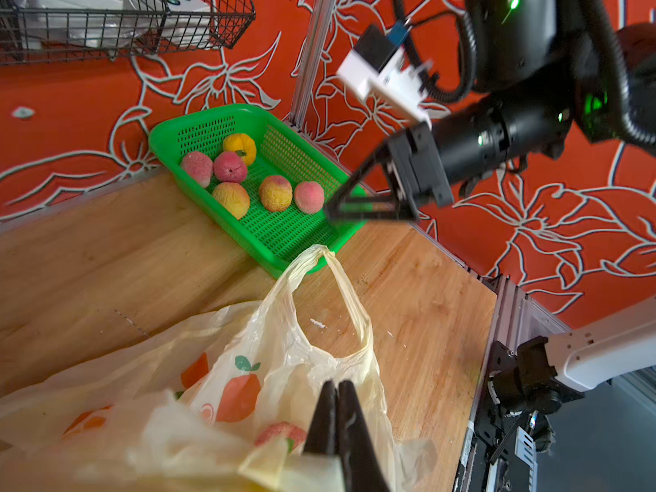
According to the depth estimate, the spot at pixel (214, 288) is forty-six centimetres from the camera.
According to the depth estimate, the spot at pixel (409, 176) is twenty-two centimetres from the camera.
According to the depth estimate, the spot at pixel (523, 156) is twenty-three centimetres from the camera.
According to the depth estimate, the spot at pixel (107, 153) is forty-eight centimetres from the camera.
